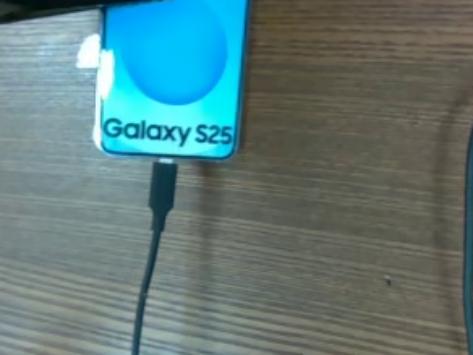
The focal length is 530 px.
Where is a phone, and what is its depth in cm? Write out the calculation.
Location: (172, 59)
Endpoints: (102, 36), (245, 47)
Size in pixels = √((245 − 102)² + (47 − 36)²) = 143 px
True size ≈ 6.4 cm
Depth = focal length × true size / size in pixels = 530 × 6.4 / 143 = 23.7 cm
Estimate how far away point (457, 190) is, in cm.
23.3
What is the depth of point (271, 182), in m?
0.27
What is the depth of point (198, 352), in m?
0.29
